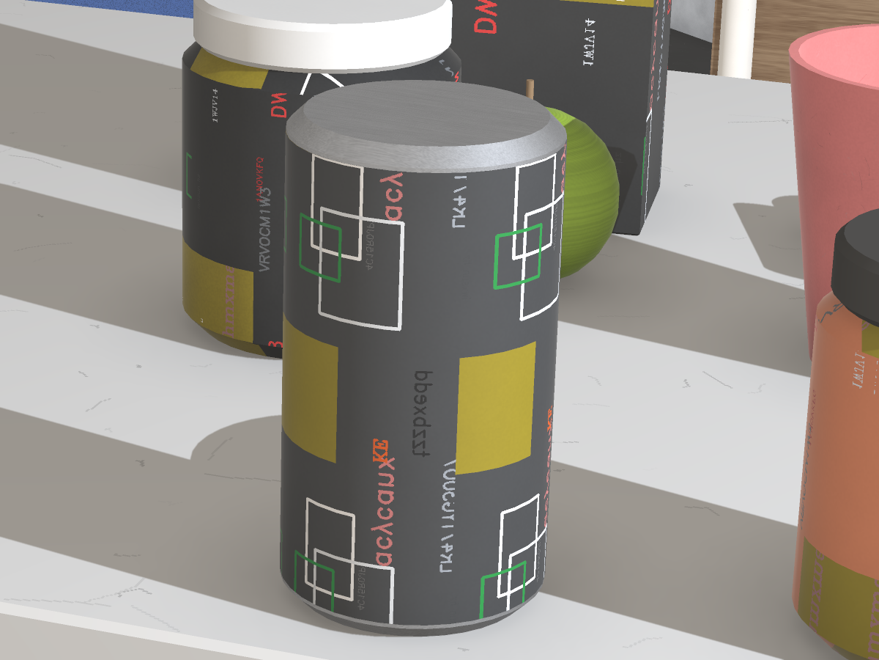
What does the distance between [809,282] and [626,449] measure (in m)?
0.097

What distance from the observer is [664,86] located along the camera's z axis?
0.972 metres

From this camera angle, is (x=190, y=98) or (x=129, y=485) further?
(x=190, y=98)

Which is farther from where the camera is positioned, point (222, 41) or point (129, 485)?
point (222, 41)

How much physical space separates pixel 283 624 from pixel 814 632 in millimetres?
129

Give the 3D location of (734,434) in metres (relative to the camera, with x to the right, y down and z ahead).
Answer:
(0.085, 0.030, 0.768)

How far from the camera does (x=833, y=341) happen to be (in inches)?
24.20

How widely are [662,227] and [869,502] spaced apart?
0.345m

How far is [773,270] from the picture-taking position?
0.908 metres

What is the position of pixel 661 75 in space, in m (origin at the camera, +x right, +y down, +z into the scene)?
(0.080, -0.091, 0.960)

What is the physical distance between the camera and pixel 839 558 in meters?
0.624

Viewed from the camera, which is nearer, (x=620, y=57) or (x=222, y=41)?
(x=222, y=41)

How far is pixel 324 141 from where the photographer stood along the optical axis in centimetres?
60.7

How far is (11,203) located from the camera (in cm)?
95.1

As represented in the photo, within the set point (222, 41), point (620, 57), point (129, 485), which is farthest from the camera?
point (620, 57)

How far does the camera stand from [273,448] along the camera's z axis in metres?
0.747

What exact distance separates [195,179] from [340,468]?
0.205 meters

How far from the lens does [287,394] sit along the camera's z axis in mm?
639

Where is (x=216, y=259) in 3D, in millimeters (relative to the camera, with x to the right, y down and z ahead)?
(-67, -21, 808)

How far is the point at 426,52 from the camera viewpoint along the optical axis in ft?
2.604

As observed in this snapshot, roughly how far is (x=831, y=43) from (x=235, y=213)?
0.631 ft

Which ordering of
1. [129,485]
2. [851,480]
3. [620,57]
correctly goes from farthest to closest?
[620,57] → [129,485] → [851,480]

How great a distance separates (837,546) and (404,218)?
12.8cm
